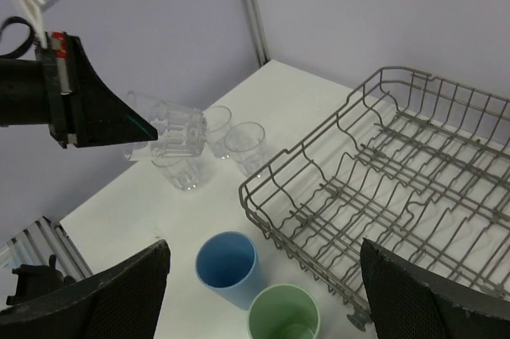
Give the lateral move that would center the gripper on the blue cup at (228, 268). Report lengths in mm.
left: 57 mm
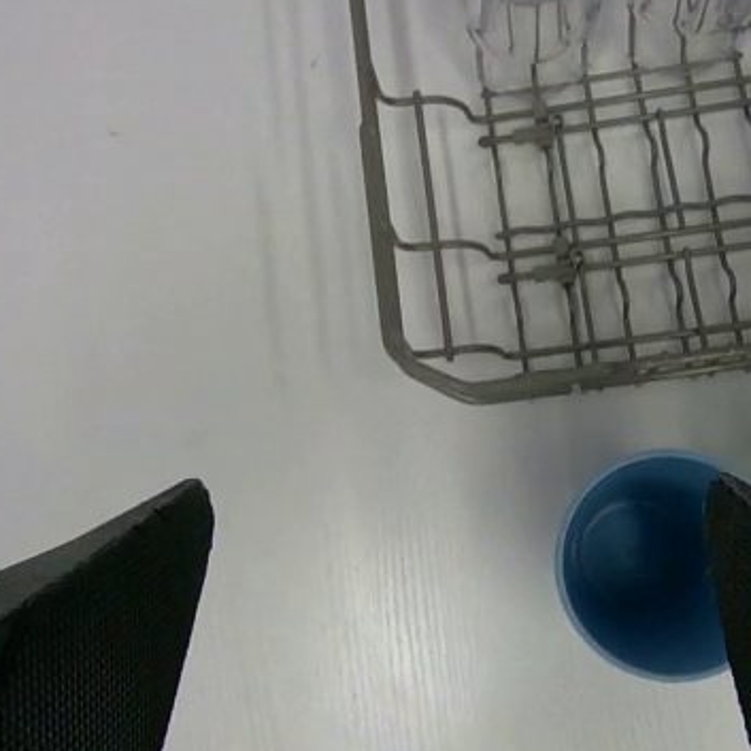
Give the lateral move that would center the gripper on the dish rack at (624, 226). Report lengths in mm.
right: 95 mm
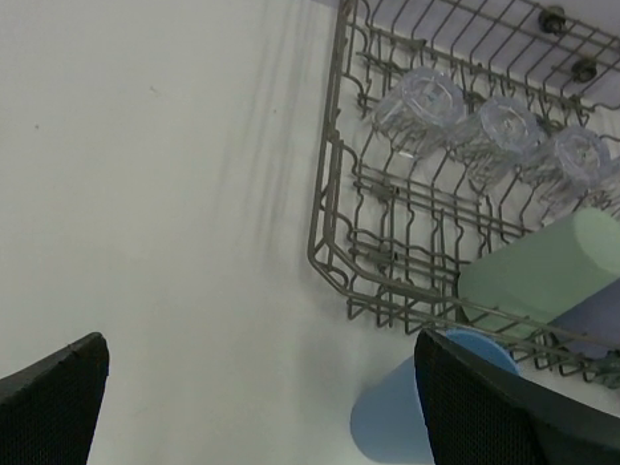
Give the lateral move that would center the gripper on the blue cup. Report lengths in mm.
right: 90 mm
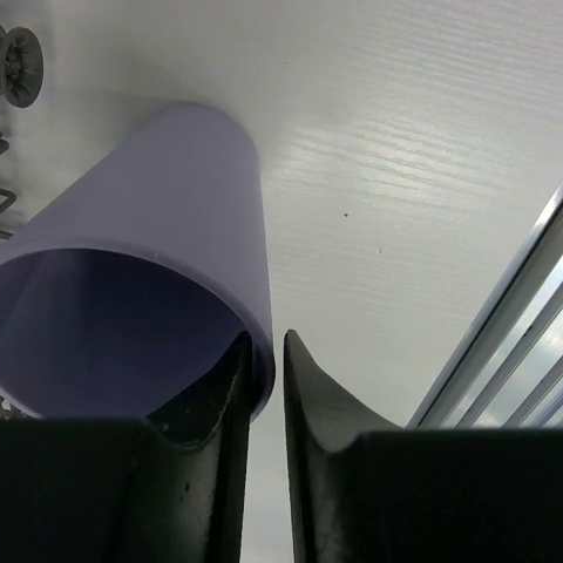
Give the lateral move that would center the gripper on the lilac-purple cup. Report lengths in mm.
left: 55 mm
